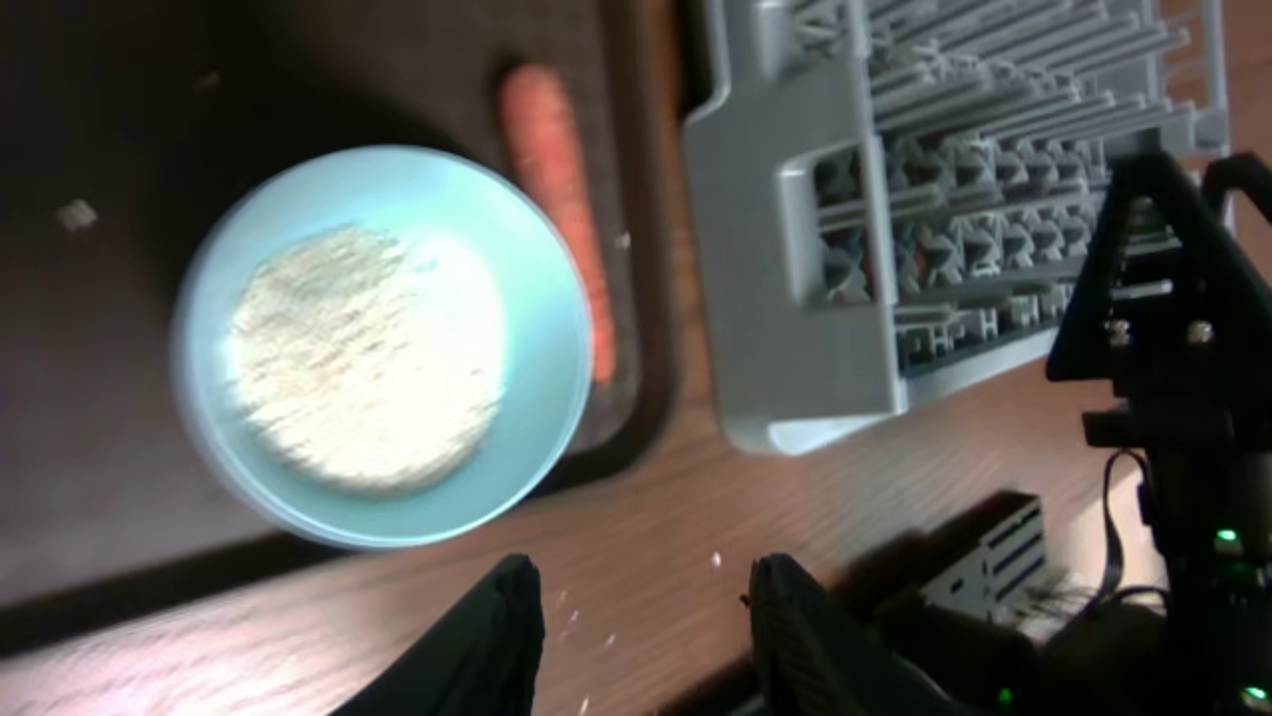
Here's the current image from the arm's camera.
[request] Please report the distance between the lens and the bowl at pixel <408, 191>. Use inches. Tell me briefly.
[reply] The bowl at pixel <408, 191> lies at roughly 8.3 in from the camera.
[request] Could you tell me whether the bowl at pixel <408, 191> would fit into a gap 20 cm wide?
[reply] Yep
